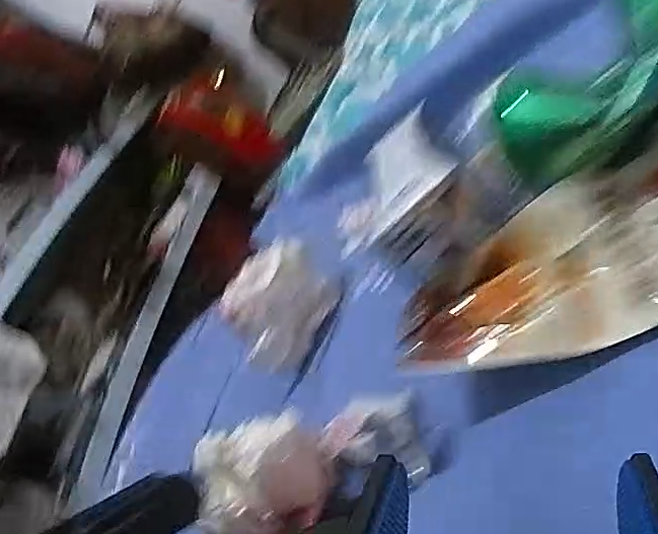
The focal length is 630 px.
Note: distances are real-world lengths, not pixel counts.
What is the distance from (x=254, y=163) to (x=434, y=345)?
201.1 cm

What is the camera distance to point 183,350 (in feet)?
2.664

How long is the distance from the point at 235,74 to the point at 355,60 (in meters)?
1.513

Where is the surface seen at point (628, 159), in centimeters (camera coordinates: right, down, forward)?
(10.7, -4.1, 20.8)

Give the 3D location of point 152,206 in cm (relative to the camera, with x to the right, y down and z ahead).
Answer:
(-61.3, -21.2, 209.4)

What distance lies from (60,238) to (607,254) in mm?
1722

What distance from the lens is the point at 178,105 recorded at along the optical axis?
2.107m

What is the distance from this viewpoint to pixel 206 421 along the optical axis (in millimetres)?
516

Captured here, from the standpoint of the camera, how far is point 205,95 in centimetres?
220.8

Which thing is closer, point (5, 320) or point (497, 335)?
point (497, 335)

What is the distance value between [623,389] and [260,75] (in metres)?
2.422

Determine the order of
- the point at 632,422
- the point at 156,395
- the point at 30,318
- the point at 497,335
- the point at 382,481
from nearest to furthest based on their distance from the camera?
the point at 382,481, the point at 632,422, the point at 497,335, the point at 156,395, the point at 30,318

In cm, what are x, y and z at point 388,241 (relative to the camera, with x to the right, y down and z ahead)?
(2.5, -1.0, 26.0)

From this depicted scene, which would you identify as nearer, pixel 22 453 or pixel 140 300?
pixel 22 453

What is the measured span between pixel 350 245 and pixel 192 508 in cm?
26.1

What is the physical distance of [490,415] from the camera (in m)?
0.206

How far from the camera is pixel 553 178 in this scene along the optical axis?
215mm

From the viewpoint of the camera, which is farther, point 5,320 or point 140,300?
point 140,300

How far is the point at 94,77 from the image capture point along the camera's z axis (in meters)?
1.951

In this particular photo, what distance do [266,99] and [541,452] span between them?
7.760 feet

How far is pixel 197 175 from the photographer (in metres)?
2.198

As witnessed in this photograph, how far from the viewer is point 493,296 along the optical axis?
8.23 inches

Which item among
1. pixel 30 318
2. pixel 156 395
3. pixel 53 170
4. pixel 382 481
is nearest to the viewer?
pixel 382 481
